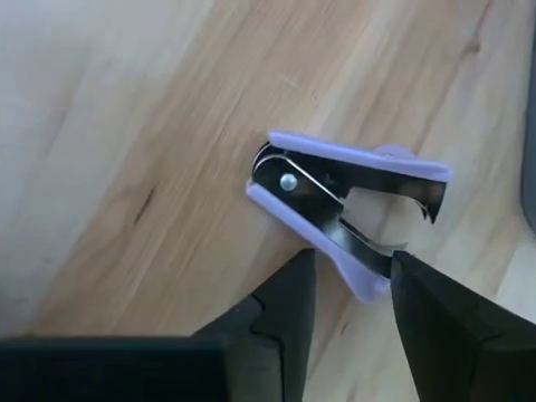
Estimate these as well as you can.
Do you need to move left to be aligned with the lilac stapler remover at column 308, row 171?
yes
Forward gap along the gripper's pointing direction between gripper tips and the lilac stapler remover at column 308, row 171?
To be level with the lilac stapler remover at column 308, row 171, the gripper must still advance 0.6 cm.
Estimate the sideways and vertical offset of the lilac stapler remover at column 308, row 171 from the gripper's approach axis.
In the gripper frame, pointing the fingers straight at the lilac stapler remover at column 308, row 171 calls for a shift of 1.4 cm left and 2.7 cm up.
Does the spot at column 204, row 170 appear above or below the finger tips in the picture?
In the picture, the spot at column 204, row 170 is above the finger tips.
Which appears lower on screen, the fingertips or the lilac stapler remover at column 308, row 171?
The fingertips are lower in the picture.
